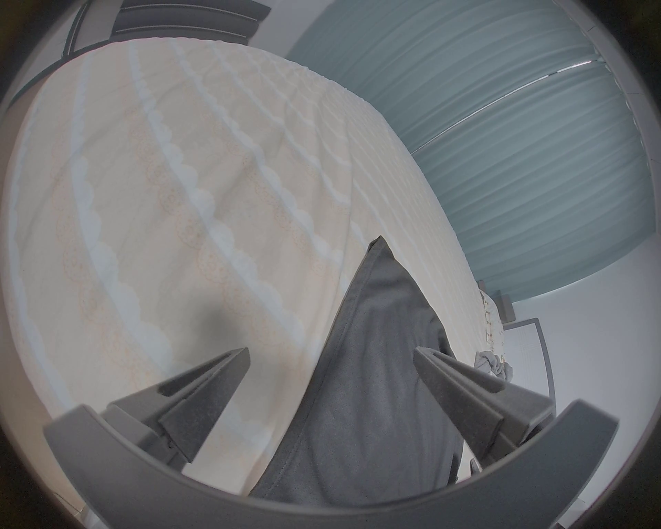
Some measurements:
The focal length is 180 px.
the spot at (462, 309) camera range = 535 millimetres
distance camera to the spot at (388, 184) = 389 millimetres
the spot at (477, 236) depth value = 1236 millimetres
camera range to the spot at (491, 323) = 928 millimetres
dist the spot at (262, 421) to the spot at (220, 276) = 103 millimetres
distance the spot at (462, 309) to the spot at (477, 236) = 1124 millimetres
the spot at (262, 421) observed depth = 92 millimetres
